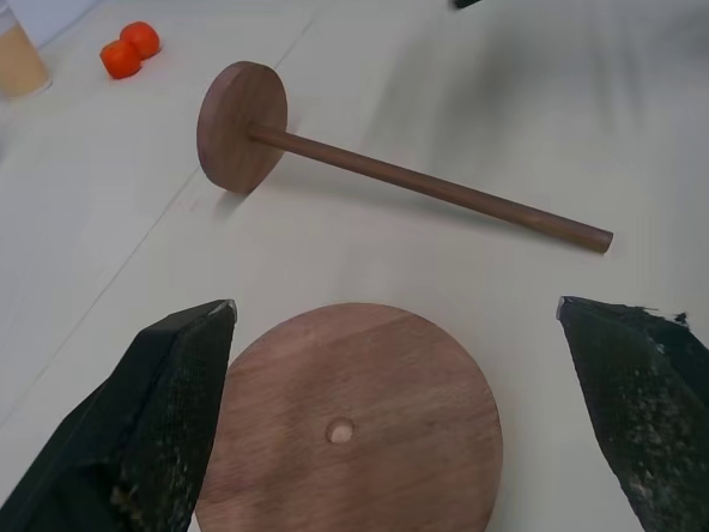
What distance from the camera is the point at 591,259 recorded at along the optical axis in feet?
0.840

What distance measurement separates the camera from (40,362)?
0.285 m

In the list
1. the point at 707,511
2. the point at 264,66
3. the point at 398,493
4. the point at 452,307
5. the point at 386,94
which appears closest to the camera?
the point at 707,511

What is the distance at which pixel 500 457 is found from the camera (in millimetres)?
188

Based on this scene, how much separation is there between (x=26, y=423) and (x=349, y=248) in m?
0.206

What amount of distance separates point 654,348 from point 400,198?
9.84 inches

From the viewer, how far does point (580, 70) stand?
36.9 centimetres

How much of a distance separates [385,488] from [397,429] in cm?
2.5

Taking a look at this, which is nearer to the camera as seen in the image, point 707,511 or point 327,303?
point 707,511

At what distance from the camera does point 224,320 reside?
0.318 ft

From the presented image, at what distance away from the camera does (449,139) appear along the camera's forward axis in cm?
34.1

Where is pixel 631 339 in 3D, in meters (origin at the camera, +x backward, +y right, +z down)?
(-0.076, 0.045, 0.012)

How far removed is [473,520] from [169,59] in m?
0.557

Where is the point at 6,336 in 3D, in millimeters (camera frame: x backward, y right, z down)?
(-305, -227, 46)

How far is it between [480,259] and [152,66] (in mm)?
463

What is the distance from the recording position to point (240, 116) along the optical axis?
31.8 centimetres

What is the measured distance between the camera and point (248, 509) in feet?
0.638

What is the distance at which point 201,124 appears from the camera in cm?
29.7

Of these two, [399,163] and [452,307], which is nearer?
[452,307]

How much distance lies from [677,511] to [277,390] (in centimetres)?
18.5

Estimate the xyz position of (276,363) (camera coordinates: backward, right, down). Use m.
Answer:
(-0.238, -0.040, 0.049)

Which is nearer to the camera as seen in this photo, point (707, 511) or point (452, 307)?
point (707, 511)

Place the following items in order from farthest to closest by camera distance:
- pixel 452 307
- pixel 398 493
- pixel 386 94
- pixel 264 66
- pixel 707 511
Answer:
pixel 386 94, pixel 264 66, pixel 452 307, pixel 398 493, pixel 707 511
